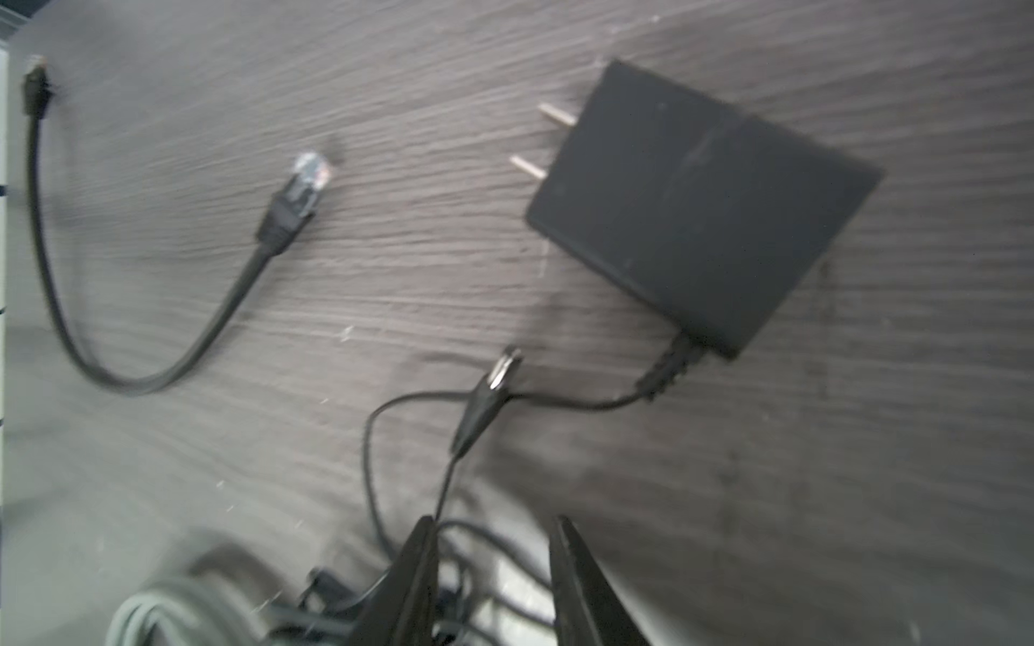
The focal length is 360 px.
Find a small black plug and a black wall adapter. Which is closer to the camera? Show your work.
Small black plug: at (490, 395), depth ≈ 10.7 cm
Black wall adapter: at (694, 200), depth ≈ 6.6 cm
Compare the depths: 6.6 < 10.7
Closer: black wall adapter
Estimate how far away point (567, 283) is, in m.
0.101
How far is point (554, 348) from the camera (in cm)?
10.2
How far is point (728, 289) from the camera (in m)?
0.063
